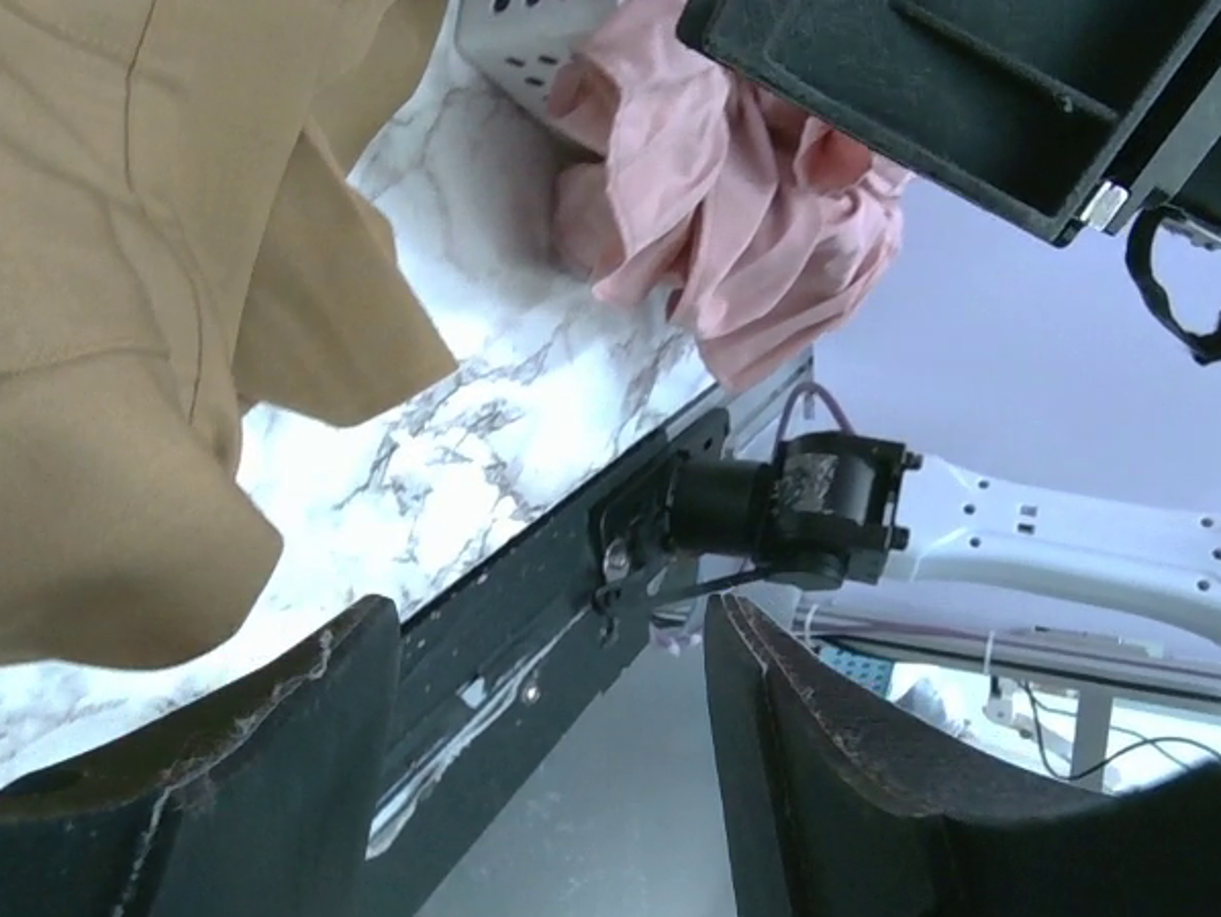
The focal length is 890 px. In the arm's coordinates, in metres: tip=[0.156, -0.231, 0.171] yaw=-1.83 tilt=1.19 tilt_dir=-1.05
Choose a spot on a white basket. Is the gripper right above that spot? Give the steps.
White basket: at (497, 41)
Where the gripper would land: (14, 525)
Offset right in the image: about 0.181 m
Offset up in the image: about 0.166 m
Image right, in the arm's axes = (cos(yaw), sin(yaw)) = (cos(-1.83), sin(-1.83)) = (-0.256, -0.967)
Image up, in the arm's axes = (-sin(yaw), cos(yaw)) = (0.967, -0.256)
Move = offset right * image right + offset up * image up = 0.181 * (-0.256, -0.967) + 0.166 * (0.967, -0.256) = (0.114, -0.218) m
Target = tip + move = (0.156, -0.231) + (0.114, -0.218) = (0.270, -0.449) m
Length of the move = sqrt(0.114^2 + (-0.218)^2) = 0.246 m
Lined up (within 0.02 m)? 0.246 >= 0.02, so no
